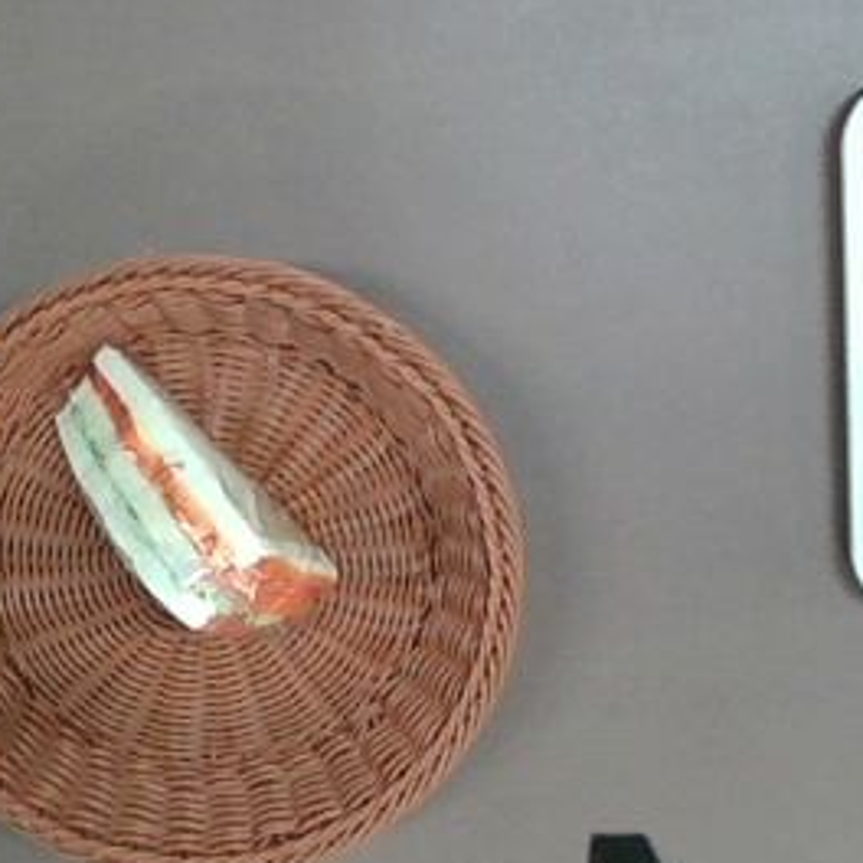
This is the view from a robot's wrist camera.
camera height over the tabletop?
It's 60.9 cm up.
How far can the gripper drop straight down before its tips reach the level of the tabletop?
The drop is 45.7 cm.
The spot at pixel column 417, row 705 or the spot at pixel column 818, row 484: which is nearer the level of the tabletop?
The spot at pixel column 818, row 484 is lower.
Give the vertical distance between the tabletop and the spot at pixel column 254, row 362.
It's 1.5 cm up.
